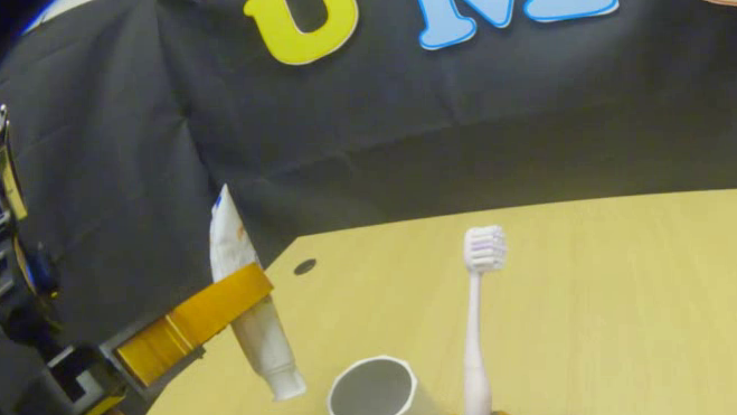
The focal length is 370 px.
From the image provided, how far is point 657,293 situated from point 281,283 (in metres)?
0.647

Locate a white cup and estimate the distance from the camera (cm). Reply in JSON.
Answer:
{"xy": [372, 396], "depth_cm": 24.8}

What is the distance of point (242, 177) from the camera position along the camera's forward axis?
1.116m

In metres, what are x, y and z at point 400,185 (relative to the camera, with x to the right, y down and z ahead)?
(0.071, -0.057, 0.808)

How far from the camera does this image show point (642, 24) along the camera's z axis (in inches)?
14.84

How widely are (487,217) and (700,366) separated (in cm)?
47.9

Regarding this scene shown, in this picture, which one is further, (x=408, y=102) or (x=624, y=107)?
(x=408, y=102)

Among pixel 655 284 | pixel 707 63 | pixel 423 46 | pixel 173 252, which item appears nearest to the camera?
pixel 655 284

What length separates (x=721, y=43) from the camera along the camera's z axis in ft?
0.979

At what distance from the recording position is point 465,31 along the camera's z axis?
1.876 feet

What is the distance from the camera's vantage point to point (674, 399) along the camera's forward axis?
0.161 metres

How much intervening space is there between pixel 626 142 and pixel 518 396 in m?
0.506

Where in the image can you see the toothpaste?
[264,340]

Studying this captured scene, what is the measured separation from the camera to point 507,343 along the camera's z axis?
12.35 inches

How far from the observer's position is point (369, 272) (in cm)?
60.2

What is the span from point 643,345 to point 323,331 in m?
0.400

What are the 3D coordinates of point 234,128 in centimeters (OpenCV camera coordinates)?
(-42.1, -28.3, 103.2)

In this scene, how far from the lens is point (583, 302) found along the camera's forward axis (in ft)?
1.061

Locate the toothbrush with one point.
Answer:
(478, 327)

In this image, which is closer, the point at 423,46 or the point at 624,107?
the point at 624,107
